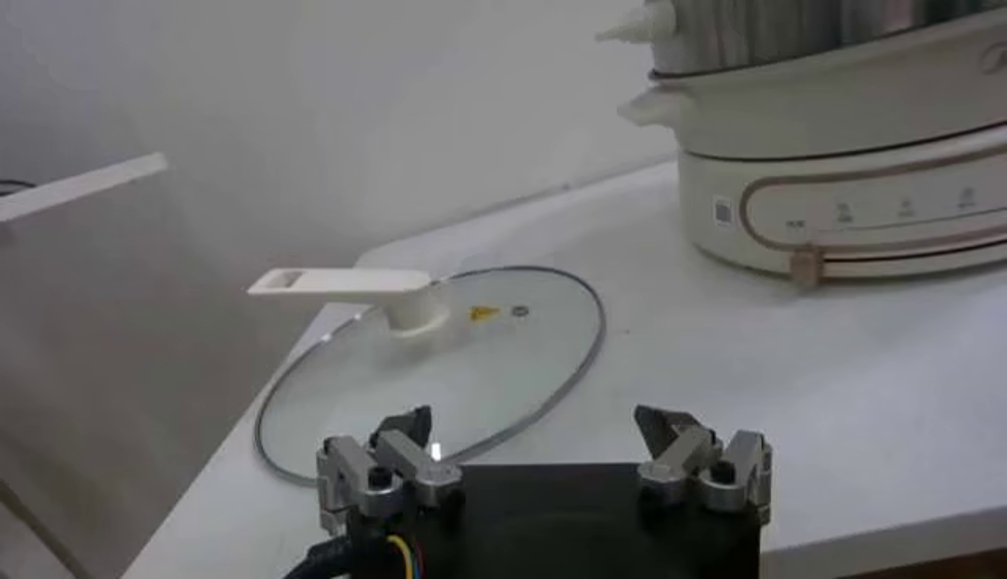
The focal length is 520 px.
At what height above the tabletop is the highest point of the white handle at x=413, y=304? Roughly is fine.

93 mm

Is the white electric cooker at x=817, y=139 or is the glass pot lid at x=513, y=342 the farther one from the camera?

the glass pot lid

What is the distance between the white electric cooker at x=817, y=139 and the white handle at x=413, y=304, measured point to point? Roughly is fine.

293 mm

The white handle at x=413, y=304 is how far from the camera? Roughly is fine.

409 mm

